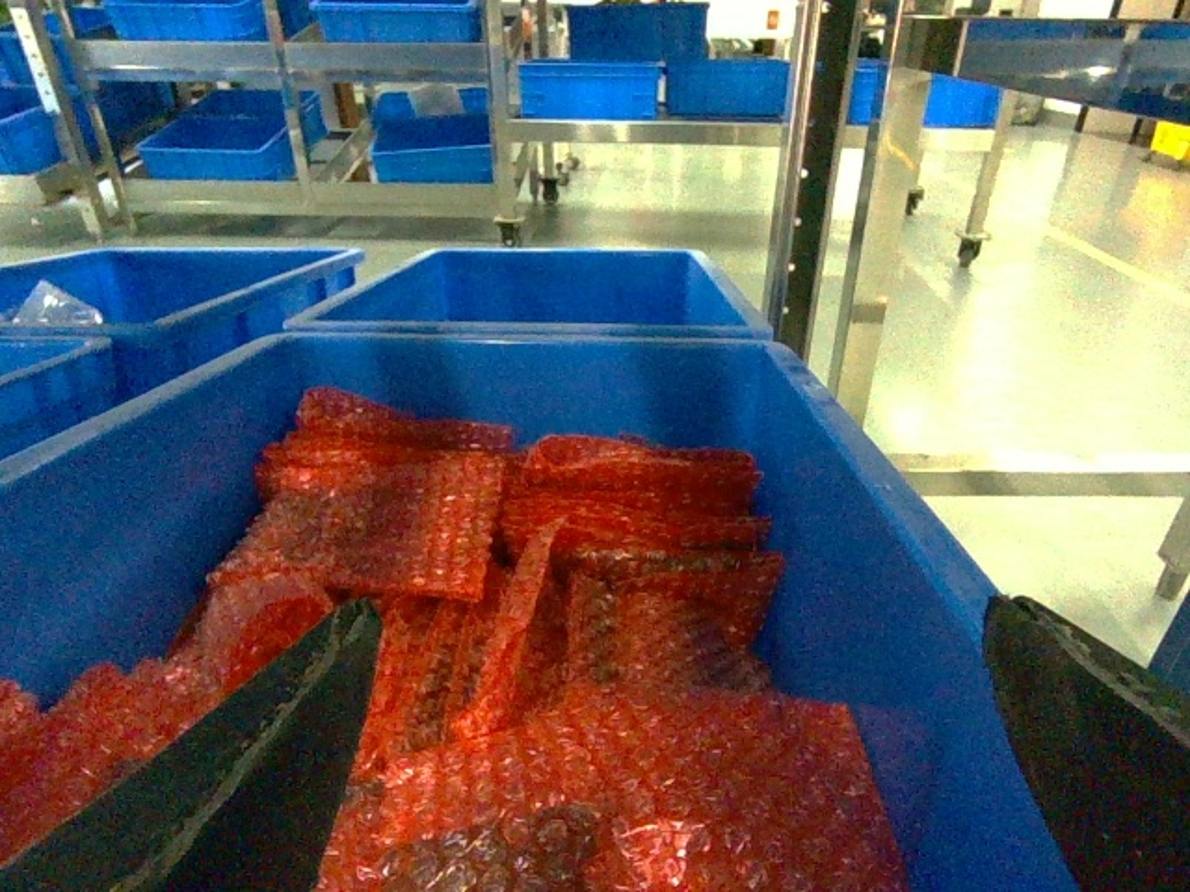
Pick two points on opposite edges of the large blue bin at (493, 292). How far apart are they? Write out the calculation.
True size: about 34.6 cm
Endpoints: (348, 291), (743, 295)
Apparent size = sqrt((743 - 348)^2 + (295 - 291)^2) = 395 px
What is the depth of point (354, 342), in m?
0.495
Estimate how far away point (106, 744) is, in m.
0.255
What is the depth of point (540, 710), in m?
0.279
